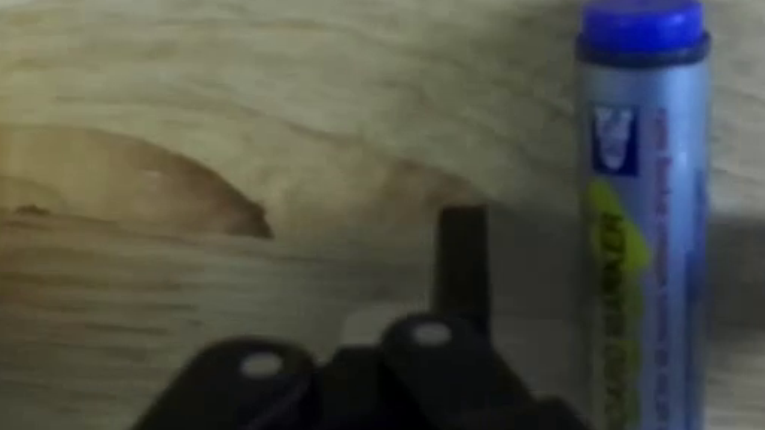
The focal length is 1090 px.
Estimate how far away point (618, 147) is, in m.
0.15
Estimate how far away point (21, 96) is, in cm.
16.8
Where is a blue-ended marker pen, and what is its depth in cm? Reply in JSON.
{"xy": [641, 26], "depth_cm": 14.6}
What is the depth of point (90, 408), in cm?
18.6
